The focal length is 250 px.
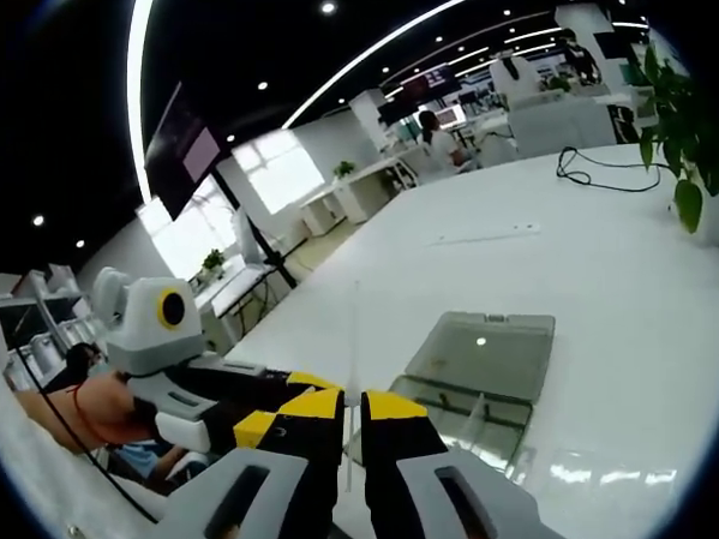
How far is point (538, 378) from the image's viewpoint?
189 millimetres

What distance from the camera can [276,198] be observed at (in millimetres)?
5097

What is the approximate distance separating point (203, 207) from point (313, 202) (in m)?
2.225

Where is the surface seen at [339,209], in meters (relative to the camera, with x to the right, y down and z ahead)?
(-0.412, -1.224, 5.064)

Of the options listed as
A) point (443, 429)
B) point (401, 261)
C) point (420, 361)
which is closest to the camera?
point (443, 429)

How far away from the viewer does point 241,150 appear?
15.281 feet

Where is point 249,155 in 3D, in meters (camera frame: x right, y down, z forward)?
(-2.382, -2.505, 4.765)

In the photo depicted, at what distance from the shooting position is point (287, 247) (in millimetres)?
5217

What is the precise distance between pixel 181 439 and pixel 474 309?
0.392 m

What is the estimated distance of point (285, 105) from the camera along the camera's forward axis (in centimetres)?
425.4

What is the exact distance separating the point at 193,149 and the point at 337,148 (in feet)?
19.340

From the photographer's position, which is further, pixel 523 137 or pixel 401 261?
pixel 523 137

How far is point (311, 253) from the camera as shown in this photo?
436.6cm

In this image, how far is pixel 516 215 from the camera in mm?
519

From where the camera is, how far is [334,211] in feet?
16.783

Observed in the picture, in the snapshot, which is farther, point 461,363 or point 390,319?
point 390,319

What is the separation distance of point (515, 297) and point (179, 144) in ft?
3.559

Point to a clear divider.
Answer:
(352, 345)
